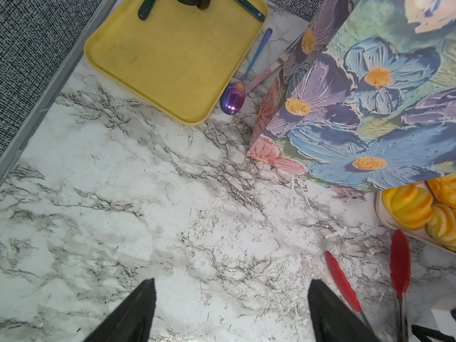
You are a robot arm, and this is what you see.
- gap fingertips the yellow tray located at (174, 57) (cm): 37.0
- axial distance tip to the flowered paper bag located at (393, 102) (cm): 11.4
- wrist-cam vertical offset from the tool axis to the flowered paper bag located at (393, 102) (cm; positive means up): 6.1
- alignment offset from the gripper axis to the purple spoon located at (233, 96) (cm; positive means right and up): 0.9, 4.1
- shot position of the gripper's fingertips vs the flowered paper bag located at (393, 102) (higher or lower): lower
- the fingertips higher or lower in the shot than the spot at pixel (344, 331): higher
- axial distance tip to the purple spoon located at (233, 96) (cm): 30.8
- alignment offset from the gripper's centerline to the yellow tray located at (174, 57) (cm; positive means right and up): -9.5, 9.8
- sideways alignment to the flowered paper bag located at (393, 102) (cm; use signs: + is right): 13.7
